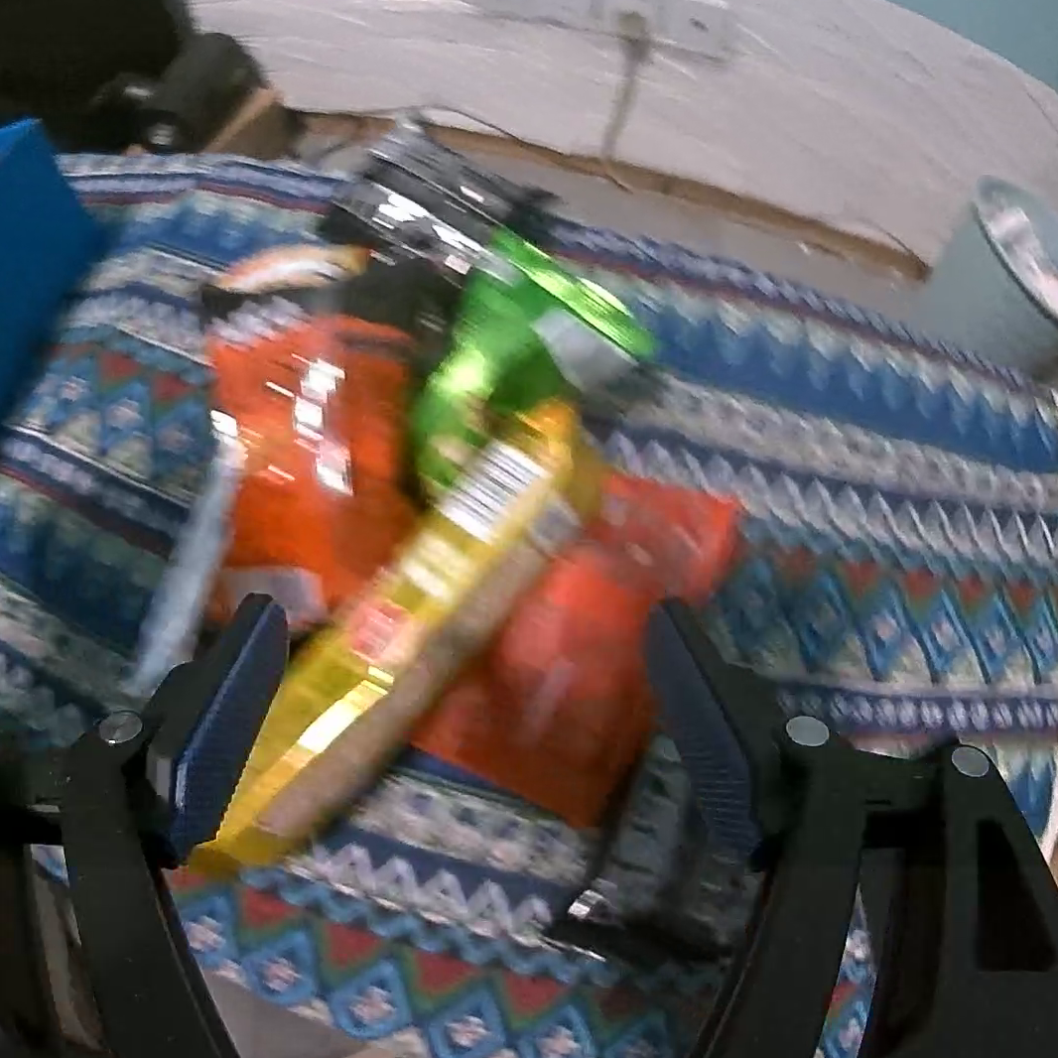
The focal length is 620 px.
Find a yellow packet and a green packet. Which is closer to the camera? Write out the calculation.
Yellow packet: at (360, 686), depth ≈ 18.3 cm
Green packet: at (537, 331), depth ≈ 22.0 cm
Comparison: 18.3 < 22.0
Answer: yellow packet
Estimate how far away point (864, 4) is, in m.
0.441
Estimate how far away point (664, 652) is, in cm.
9.9
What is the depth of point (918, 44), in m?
0.445
